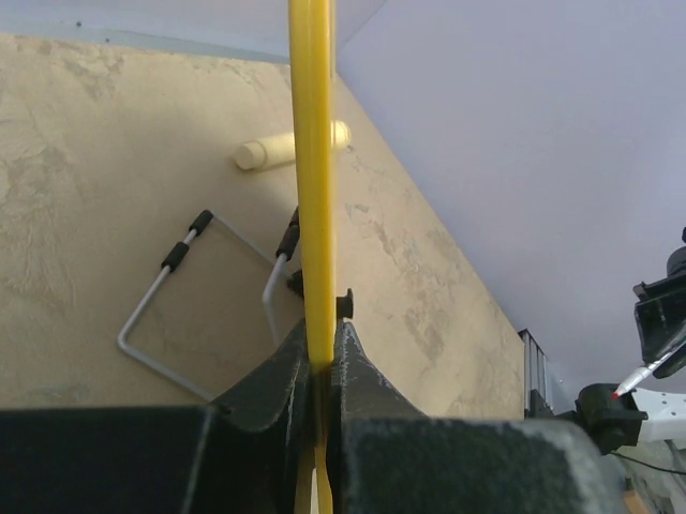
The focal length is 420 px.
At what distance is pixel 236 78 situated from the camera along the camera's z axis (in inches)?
20.67

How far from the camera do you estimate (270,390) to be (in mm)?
88

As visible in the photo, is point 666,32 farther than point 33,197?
Yes

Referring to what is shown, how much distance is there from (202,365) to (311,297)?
0.226 meters

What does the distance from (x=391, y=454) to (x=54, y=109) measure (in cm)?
37.0

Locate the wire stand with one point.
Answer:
(144, 304)

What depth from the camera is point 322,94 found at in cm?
7.6

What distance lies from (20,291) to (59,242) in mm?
41

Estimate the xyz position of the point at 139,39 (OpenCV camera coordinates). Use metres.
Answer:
(-0.214, -0.225, 0.420)

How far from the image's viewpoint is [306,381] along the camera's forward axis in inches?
4.03

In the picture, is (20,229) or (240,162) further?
(240,162)

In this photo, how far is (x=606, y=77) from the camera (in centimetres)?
71.9

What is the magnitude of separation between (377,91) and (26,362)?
80.2cm

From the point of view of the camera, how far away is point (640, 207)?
2.531ft

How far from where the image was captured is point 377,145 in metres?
0.816

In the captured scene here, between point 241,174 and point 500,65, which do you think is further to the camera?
point 500,65

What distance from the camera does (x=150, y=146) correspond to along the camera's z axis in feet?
1.175

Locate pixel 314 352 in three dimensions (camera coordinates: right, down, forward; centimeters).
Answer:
(-0.9, 2.3, 10.4)
